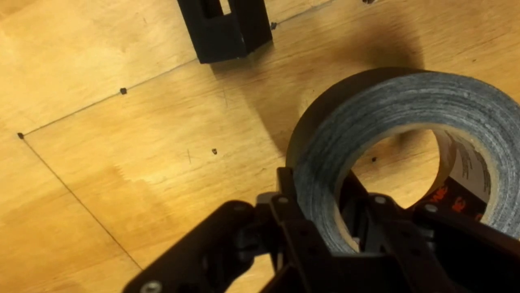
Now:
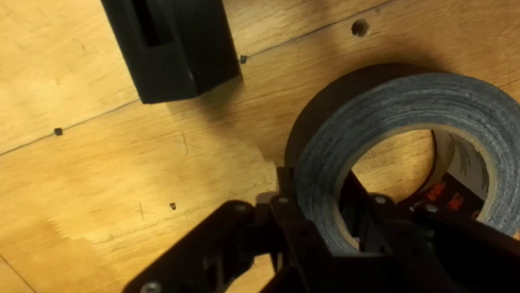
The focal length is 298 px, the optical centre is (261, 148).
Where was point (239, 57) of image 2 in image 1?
[270, 24]
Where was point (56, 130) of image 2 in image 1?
[121, 90]
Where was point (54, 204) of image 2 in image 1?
[119, 152]
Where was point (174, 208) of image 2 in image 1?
[215, 153]
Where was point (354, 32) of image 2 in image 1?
[364, 1]
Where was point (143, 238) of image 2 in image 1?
[190, 179]
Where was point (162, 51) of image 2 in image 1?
[219, 20]
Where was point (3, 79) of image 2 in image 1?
[80, 48]
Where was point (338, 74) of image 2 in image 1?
[350, 36]
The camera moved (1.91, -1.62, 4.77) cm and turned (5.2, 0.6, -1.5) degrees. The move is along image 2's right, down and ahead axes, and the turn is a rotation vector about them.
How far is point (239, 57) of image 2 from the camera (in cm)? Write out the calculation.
In image 1: (270, 24)
Lens distortion: small
Corrected for the turn = (270, 24) rotated by (-5.2, -0.6, 1.5) degrees = (269, 55)
Parallax in x = 269 − 239 = 30 px
Pixels from centre = 269 − 261 = 8 px
Depth = (focal length × move right − pixels from centre × move ahead) ÷ parallax = (298 × 1.91 − 8 × 4.77) ÷ 30 = (569.18 − 38.16) ÷ 30 = 531.02 ÷ 30 = 17.7 cm
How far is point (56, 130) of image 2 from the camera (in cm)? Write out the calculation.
In image 1: (121, 90)
Lens distortion: small
Corrected for the turn = (121, 90) rotated by (-5.2, -0.6, 1.5) degrees = (120, 114)
Parallax in x = 120 − 56 = 64 px
Pixels from centre = 120 − 261 = -141 px
Depth = (focal length × move right − pixels from centre × move ahead) ÷ parallax = (298 × 1.91 − (-141) × 4.77) ÷ 64 = (569.18 − (-672.57)) ÷ 64 = 1241.75 ÷ 64 = 19.4 cm
